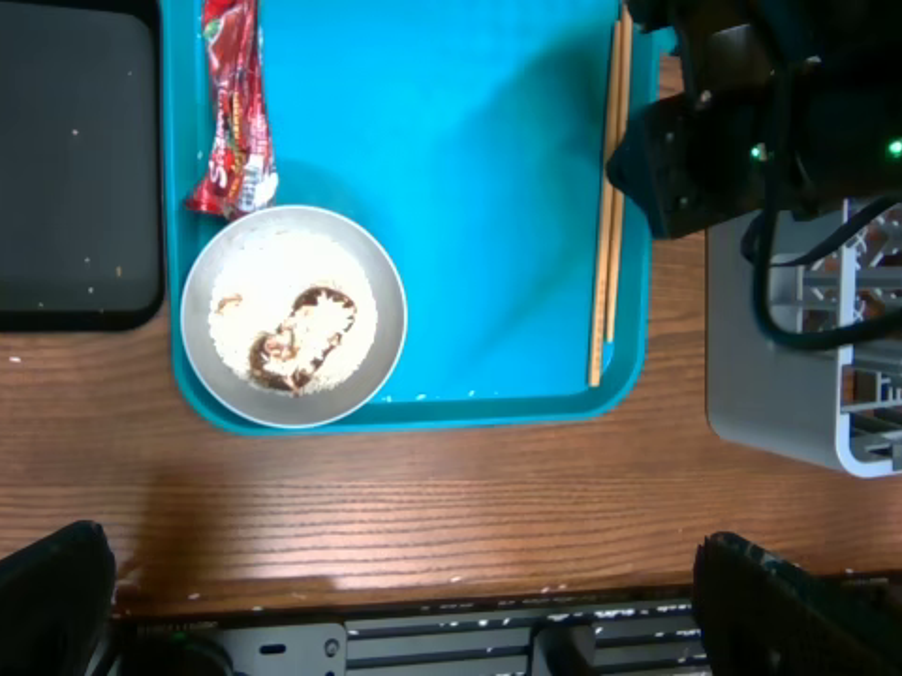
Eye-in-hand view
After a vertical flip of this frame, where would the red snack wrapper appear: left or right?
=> left
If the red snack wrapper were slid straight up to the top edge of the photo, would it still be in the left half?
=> yes
